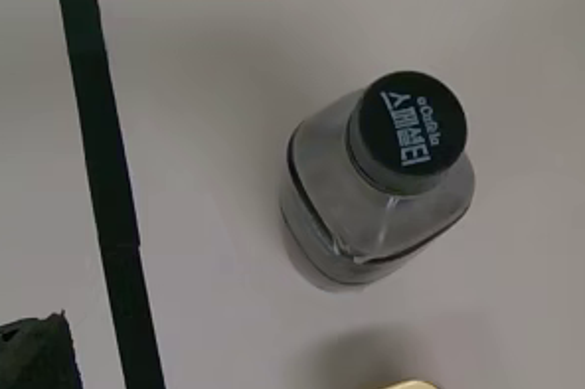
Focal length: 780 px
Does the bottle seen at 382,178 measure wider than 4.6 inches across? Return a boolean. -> False
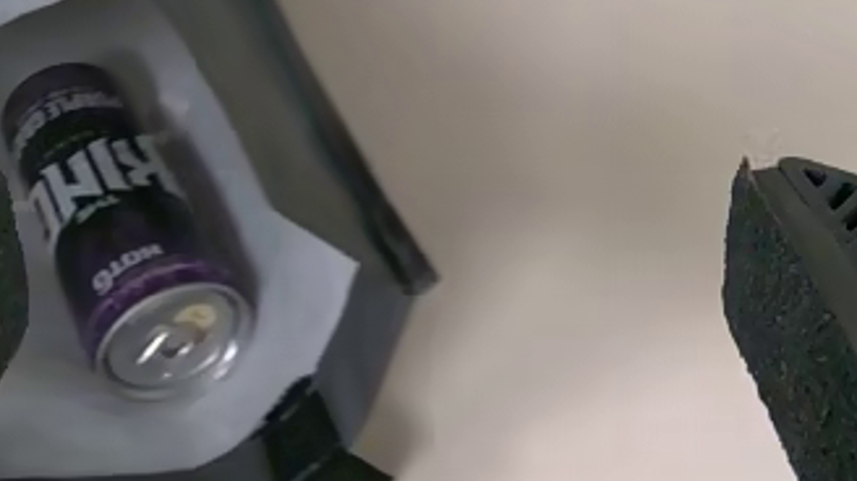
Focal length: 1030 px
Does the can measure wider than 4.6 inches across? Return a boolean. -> False
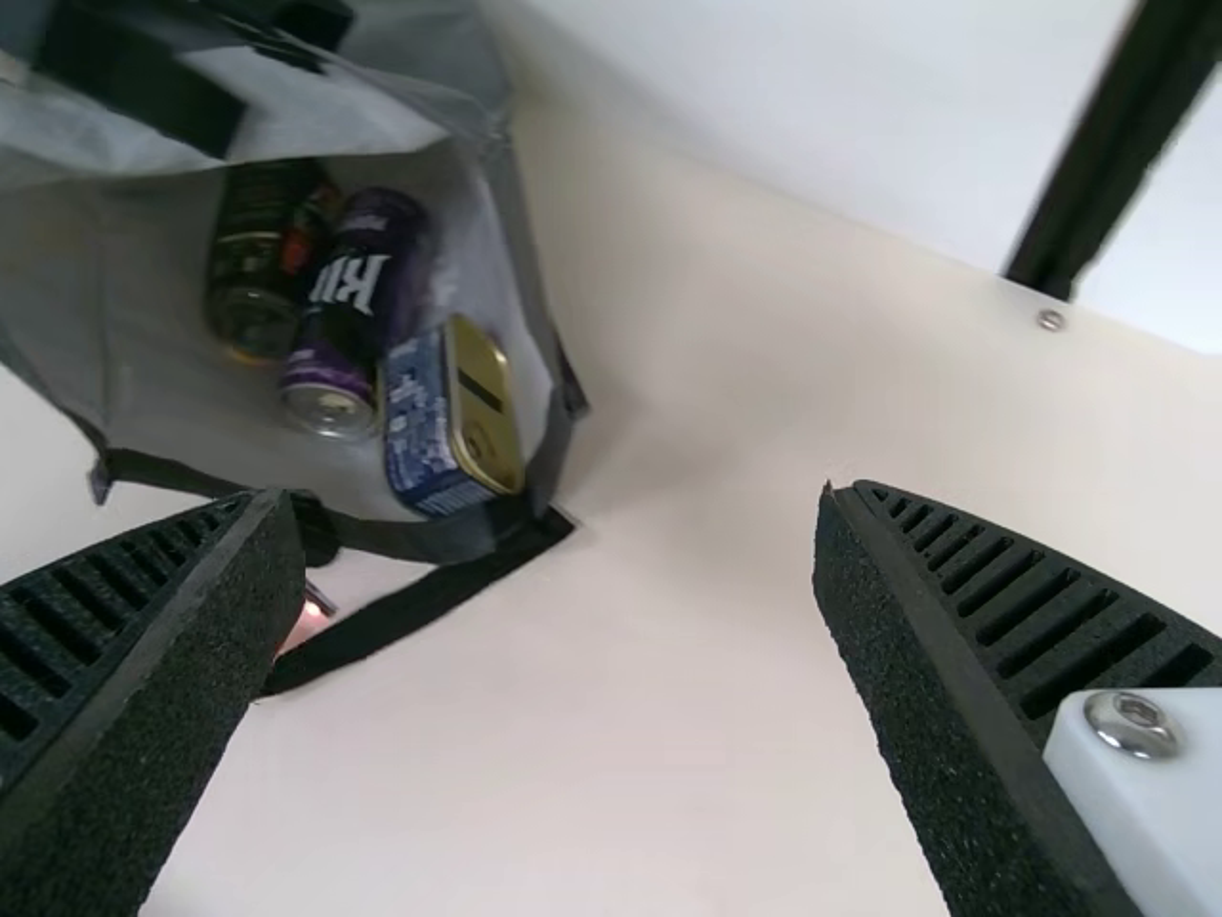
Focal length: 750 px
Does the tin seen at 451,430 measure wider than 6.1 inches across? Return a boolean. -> False
